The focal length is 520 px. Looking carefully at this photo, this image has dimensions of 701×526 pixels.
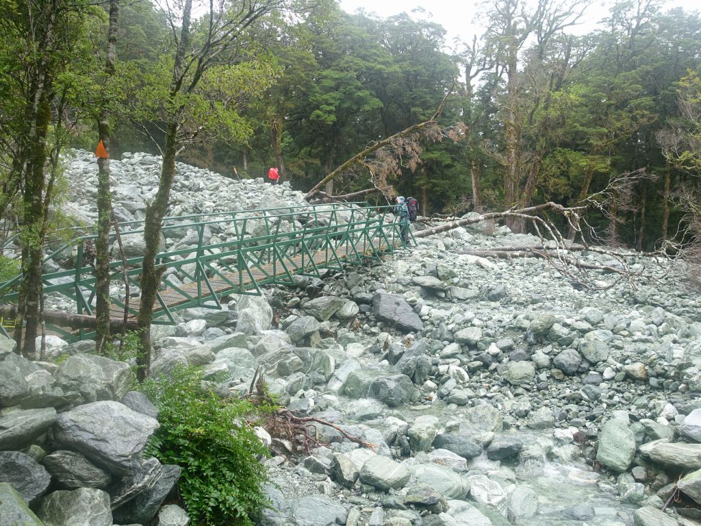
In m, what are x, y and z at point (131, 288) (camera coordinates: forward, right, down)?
(9.73, -4.09, 0.48)

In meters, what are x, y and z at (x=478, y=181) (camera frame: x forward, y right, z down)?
(24.48, 6.04, -3.82)

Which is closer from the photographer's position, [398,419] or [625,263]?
[398,419]

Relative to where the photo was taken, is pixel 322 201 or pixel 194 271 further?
pixel 322 201

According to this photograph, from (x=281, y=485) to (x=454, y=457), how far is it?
2035mm

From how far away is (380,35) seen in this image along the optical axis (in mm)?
27578

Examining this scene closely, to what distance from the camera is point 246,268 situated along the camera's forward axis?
7.78m

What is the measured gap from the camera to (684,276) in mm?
11781

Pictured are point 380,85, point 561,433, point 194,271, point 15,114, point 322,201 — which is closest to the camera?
point 15,114

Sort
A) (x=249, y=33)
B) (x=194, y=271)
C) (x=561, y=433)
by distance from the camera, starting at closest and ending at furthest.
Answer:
(x=249, y=33), (x=561, y=433), (x=194, y=271)

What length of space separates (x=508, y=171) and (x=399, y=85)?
7.70m

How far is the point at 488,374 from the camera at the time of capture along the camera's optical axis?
797cm

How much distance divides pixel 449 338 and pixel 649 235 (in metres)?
21.1

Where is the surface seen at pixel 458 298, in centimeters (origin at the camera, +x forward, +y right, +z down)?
(1098, 228, 76)

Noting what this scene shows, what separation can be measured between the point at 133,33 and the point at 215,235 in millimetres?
11809

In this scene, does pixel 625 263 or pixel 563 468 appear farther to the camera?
pixel 625 263

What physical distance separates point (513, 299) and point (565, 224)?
18359 millimetres

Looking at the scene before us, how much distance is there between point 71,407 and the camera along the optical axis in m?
3.30

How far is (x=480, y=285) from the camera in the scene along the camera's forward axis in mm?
11336

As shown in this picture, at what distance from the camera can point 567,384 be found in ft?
24.2

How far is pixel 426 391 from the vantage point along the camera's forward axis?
7633 millimetres

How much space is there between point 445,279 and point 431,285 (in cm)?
46

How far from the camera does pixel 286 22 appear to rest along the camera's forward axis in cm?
497
